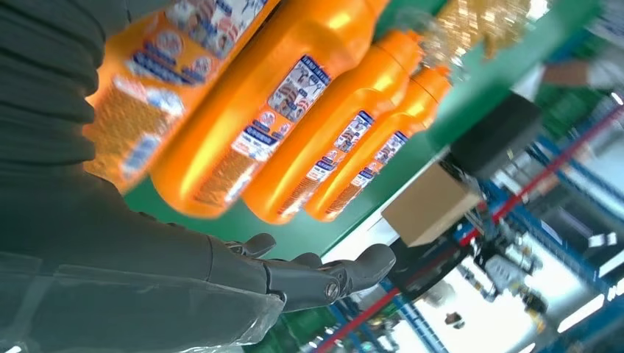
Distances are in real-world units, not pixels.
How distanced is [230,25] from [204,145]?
110 mm

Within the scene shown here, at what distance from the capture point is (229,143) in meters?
0.282

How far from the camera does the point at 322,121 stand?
35.1cm

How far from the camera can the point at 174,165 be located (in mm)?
280

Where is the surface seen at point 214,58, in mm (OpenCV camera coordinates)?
(-63, -81, 208)

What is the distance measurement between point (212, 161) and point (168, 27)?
12.6 cm

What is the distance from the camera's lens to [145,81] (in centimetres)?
19.0

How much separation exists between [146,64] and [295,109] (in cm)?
13.8

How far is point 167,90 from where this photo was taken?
7.90 inches

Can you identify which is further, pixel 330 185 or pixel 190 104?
pixel 330 185

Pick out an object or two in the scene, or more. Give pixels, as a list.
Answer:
- green desk (470, 96)
- dark case (497, 132)
- cardboard box (430, 205)

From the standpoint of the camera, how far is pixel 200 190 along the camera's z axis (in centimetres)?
29.5

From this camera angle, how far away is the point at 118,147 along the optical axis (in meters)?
0.205

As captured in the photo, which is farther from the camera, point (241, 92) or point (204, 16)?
point (241, 92)

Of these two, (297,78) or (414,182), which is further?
(414,182)

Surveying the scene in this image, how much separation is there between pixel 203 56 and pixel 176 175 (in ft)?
0.396

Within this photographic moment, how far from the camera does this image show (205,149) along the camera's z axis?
276 mm

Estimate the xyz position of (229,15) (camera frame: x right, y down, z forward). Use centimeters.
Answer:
(-5.0, -10.2, 19.4)
